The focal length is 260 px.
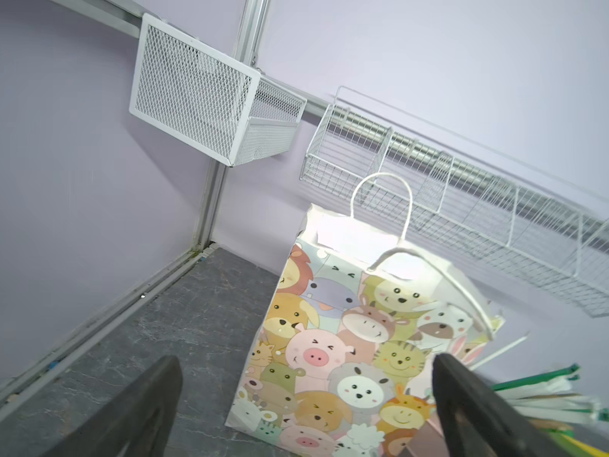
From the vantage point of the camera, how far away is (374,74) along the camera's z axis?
0.50 meters

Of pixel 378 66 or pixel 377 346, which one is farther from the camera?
pixel 378 66

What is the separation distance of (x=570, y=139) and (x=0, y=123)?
0.81 m

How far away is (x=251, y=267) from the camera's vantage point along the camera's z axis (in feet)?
2.08

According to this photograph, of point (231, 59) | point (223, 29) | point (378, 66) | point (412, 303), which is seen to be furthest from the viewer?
point (378, 66)

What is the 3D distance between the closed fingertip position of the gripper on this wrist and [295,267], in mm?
146

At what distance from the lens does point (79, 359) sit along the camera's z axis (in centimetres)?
33.1

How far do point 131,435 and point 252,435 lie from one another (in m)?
0.33

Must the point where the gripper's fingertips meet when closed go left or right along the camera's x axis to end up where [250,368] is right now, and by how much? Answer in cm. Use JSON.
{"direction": "left", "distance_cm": 5.9}

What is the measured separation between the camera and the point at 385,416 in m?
0.29

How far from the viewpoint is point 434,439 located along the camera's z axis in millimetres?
374

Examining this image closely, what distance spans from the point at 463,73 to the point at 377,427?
21.85 inches

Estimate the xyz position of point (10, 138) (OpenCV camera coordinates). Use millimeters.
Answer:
(-274, -78, 234)

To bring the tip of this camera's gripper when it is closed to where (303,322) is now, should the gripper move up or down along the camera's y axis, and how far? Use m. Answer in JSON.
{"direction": "down", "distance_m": 0.040}

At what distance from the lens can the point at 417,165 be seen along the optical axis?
1.767 ft

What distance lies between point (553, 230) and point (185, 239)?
80.6 cm

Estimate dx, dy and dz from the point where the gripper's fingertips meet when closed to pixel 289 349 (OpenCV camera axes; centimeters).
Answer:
(-1.4, 6.9, 17.8)

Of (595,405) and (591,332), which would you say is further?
(591,332)

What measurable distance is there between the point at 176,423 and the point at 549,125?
749mm

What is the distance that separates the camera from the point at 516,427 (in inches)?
2.48

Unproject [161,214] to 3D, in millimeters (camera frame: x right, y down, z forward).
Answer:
(-278, -26, 496)

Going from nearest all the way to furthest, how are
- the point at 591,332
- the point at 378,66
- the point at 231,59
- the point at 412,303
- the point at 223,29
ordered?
1. the point at 412,303
2. the point at 231,59
3. the point at 223,29
4. the point at 378,66
5. the point at 591,332

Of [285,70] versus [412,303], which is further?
[285,70]

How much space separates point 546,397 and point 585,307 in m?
0.22

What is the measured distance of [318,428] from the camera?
305 millimetres

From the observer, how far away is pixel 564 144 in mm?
481

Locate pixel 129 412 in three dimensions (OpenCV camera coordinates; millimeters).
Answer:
(-47, 46, 69)
